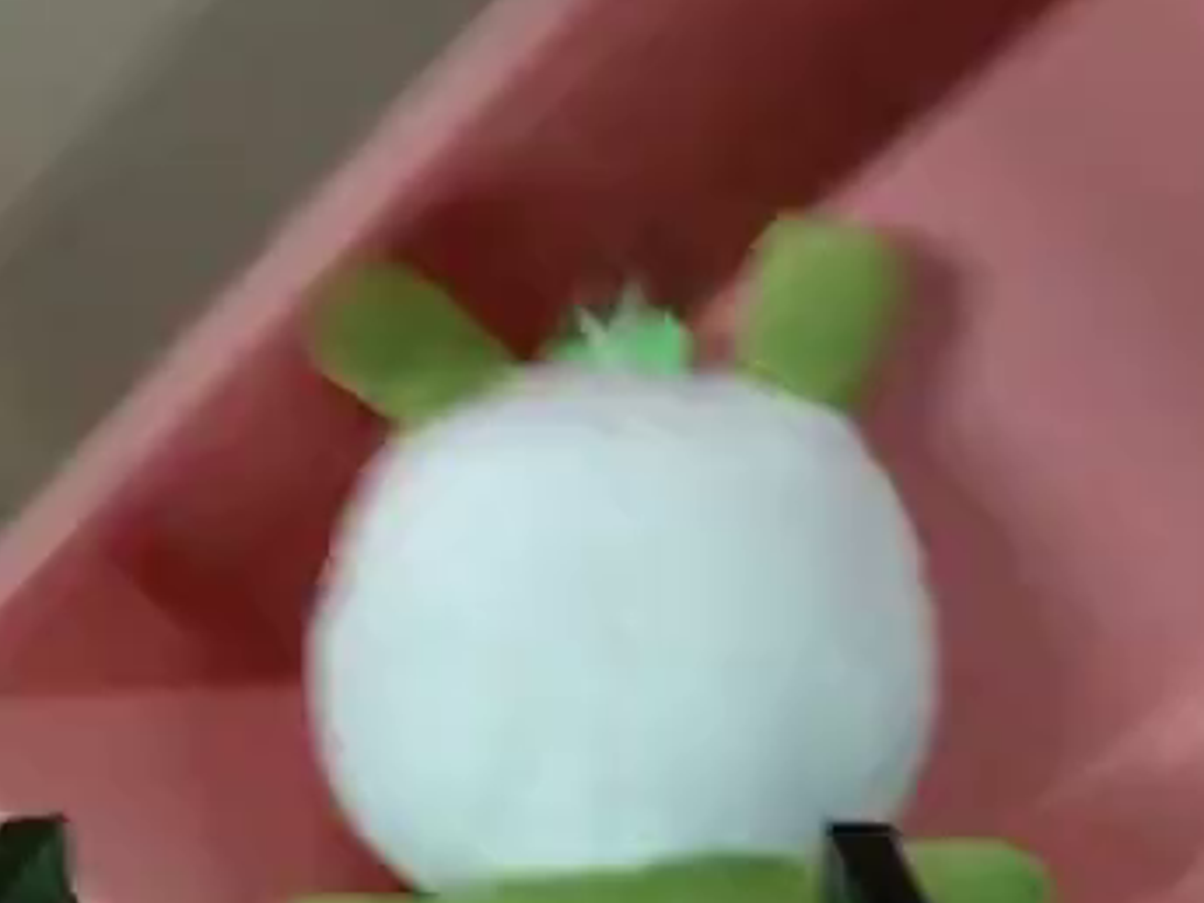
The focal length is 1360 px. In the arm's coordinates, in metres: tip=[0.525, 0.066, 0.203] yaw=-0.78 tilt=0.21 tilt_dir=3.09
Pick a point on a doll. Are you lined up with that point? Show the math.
Doll: pixel (617, 642)
Where the gripper would land: (565, 543)
Gap right in the image ≈ 0.010 m
Gap up in the image ≈ -0.016 m
Image right, in the arm's axes = (cos(yaw), sin(yaw)) = (cos(-0.78), sin(-0.78)) = (0.711, -0.703)
Image up, in the arm's axes = (-sin(yaw), cos(yaw)) = (0.703, 0.711)
Move = gap right × image right + gap up × image up = 0.010 × (0.711, -0.703) + (-0.016) × (0.703, 0.711) = (-0.004, -0.018) m
New position = tip + move = (0.525, 0.066) + (-0.004, -0.018) = (0.521, 0.048) m
Distance to move = √((-0.004)² + (-0.018)²) = 0.018 m
Lined up (within 0.02 m)? 0.018 < 0.02, so yes
